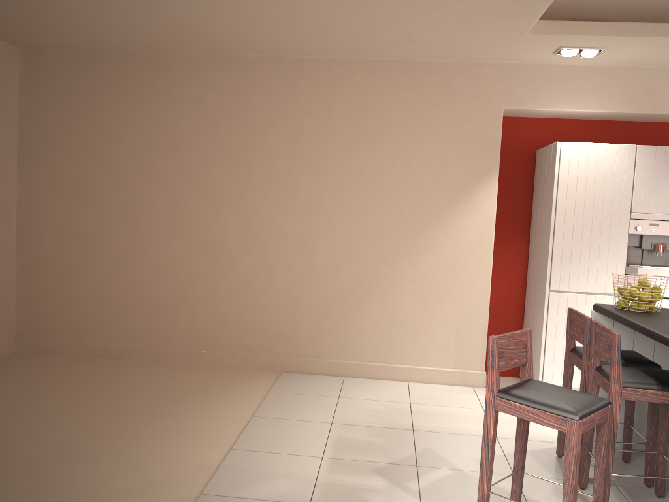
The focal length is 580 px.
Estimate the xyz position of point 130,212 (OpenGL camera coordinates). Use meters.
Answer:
(-1.99, 0.34, -5.68)

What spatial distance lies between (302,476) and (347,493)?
325 mm

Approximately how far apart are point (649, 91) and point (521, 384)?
140 inches

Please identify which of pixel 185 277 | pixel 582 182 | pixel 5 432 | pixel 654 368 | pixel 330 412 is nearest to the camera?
pixel 654 368

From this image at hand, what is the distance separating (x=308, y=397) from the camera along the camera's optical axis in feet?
16.0

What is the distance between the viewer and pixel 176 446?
382 cm

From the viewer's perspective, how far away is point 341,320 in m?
5.55

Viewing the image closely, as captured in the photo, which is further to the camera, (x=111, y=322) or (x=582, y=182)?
(x=111, y=322)

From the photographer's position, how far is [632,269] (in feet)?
16.2

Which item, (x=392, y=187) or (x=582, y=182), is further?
(x=392, y=187)

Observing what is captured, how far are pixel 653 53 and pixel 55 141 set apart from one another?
5.48 meters

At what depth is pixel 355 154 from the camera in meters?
5.44

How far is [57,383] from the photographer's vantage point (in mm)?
4975

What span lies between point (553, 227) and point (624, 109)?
1.28 m

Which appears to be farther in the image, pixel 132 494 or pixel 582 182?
pixel 582 182

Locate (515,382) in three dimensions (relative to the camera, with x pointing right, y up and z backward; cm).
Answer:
(176, -132, -565)

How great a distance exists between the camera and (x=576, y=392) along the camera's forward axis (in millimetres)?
2808

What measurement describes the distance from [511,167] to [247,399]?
334cm

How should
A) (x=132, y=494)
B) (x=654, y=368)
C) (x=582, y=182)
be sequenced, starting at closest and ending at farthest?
(x=132, y=494)
(x=654, y=368)
(x=582, y=182)

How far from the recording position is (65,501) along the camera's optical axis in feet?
10.1

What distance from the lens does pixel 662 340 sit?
305cm

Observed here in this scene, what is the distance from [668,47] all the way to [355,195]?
9.24 feet

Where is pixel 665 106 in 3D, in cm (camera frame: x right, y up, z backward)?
(294, 125, -515)
